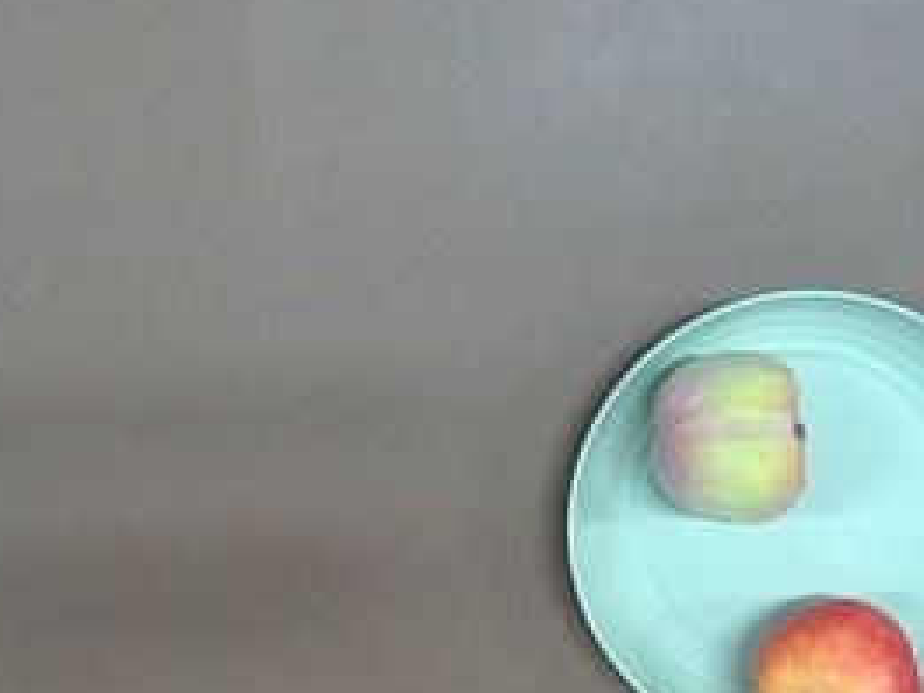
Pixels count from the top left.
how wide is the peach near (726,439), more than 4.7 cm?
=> Yes
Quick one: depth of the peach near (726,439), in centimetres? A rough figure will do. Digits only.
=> 58
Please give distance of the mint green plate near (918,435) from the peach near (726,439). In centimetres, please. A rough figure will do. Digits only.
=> 12
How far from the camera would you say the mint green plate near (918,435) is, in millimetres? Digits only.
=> 644
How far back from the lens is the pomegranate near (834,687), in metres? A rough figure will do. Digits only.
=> 0.60
